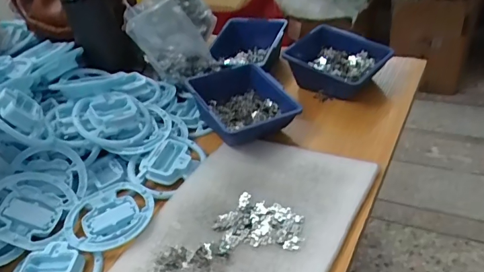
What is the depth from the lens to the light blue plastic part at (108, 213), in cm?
52.0
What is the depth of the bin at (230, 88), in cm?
63.0
